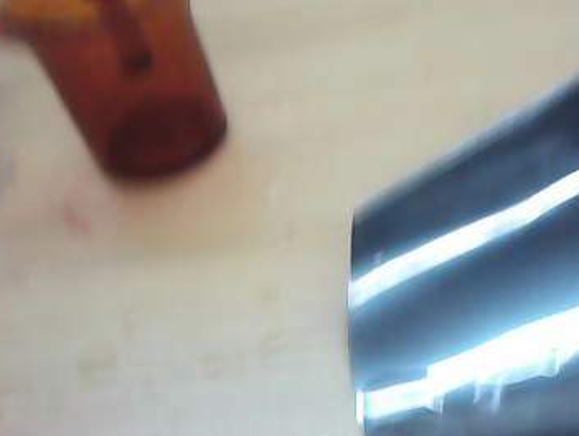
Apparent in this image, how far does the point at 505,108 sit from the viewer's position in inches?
10.23

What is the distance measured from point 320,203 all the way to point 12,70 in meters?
0.171

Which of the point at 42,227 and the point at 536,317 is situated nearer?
the point at 536,317

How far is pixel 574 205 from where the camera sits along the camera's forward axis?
19.6 cm

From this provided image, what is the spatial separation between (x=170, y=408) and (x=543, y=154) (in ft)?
0.404

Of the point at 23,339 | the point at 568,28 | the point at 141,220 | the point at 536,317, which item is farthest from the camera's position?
the point at 568,28

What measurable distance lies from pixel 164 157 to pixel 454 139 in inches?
3.96

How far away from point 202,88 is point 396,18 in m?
0.097

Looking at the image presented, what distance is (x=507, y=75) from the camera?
10.71 inches

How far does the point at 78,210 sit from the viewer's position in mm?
273

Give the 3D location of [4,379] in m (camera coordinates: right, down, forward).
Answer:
(-0.081, 0.047, 0.228)

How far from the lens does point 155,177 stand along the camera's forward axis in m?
0.275

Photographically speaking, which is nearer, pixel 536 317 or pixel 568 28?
pixel 536 317

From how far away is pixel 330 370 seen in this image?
0.664 ft

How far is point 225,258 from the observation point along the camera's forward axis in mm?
241

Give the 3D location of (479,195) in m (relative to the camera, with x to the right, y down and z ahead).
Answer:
(0.051, -0.006, 0.200)

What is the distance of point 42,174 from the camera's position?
291 millimetres
